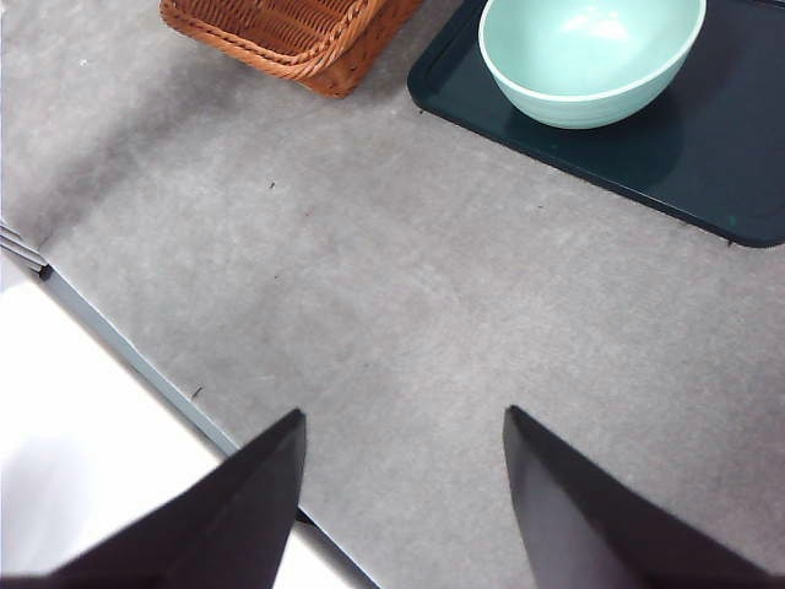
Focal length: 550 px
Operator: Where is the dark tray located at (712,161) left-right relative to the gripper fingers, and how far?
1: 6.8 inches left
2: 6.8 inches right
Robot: 2
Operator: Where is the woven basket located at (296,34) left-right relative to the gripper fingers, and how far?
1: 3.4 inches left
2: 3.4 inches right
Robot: 1
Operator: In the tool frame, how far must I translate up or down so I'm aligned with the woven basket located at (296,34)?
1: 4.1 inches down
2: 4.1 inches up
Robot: 2
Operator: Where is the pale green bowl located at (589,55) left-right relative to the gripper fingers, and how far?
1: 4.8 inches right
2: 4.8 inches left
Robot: 1
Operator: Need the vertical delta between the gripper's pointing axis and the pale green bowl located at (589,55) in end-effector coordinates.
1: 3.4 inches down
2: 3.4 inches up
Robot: 2
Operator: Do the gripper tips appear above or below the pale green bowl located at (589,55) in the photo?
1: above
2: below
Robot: 2
